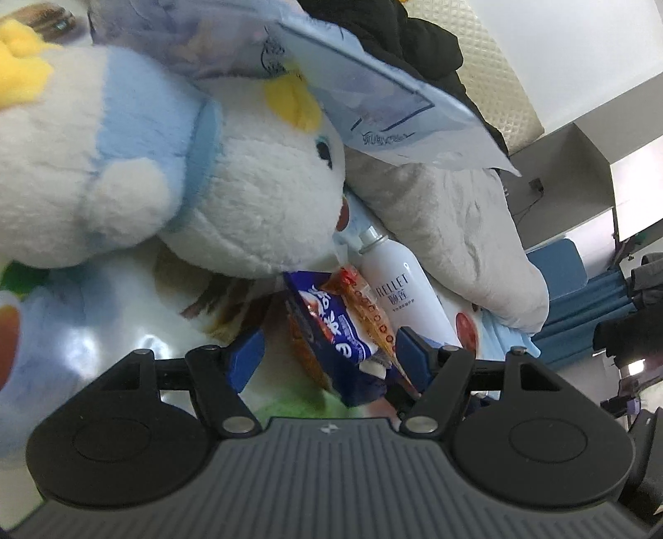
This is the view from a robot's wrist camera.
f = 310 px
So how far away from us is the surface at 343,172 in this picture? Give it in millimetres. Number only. 188
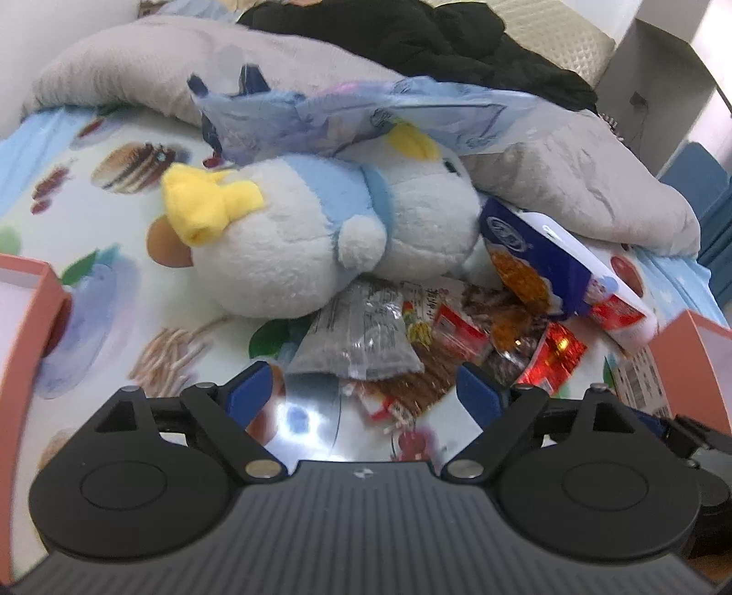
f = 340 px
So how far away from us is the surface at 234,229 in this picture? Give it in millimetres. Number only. 161
